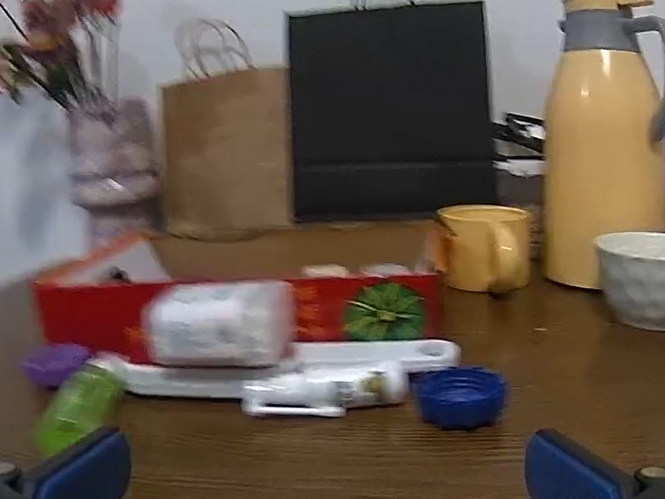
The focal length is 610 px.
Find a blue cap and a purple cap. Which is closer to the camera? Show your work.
Blue cap: pixel (460, 397), depth ≈ 34.0 cm
Purple cap: pixel (55, 363), depth ≈ 42.5 cm
Comparison: 34.0 < 42.5
Answer: blue cap
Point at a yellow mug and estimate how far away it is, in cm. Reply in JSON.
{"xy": [484, 246], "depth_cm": 59.0}
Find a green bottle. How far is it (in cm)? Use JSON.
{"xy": [80, 407], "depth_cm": 32.9}
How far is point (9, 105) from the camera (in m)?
0.922
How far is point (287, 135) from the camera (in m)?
0.776
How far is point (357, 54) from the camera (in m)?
0.697
